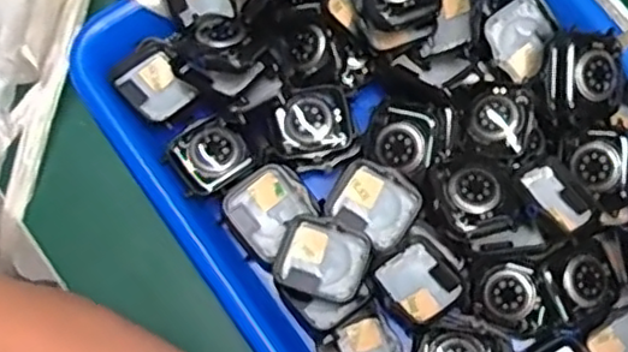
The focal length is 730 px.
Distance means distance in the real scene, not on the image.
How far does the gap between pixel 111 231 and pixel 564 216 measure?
0.778 feet

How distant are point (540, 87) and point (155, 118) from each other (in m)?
0.199

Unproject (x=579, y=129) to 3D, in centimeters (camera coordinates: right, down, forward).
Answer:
(13.6, -2.4, 36.6)

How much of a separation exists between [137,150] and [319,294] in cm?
11.8

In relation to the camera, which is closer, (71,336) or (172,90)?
(71,336)

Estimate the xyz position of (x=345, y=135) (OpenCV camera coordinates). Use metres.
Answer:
(0.017, -0.021, 0.379)

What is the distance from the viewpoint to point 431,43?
37.2 cm

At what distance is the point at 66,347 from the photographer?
32.8 centimetres

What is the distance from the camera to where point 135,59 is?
15.68 inches

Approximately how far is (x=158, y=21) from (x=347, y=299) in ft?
0.592

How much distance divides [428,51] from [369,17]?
0.112 feet

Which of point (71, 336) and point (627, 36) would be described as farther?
point (627, 36)

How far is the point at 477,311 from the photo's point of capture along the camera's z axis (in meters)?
0.355

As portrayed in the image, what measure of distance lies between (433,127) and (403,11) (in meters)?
0.059

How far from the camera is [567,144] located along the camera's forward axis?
1.208ft

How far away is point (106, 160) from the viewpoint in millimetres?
405

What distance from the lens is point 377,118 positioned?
0.377 m

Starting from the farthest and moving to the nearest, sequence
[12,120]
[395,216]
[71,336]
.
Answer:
[12,120] > [395,216] > [71,336]

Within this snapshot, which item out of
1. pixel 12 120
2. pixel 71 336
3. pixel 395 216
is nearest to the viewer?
pixel 71 336

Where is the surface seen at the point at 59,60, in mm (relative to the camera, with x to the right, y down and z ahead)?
(-134, -61, 406)

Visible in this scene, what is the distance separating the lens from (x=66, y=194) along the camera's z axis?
1.311 ft

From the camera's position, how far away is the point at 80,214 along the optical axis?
40.0cm

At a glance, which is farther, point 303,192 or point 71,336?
point 303,192
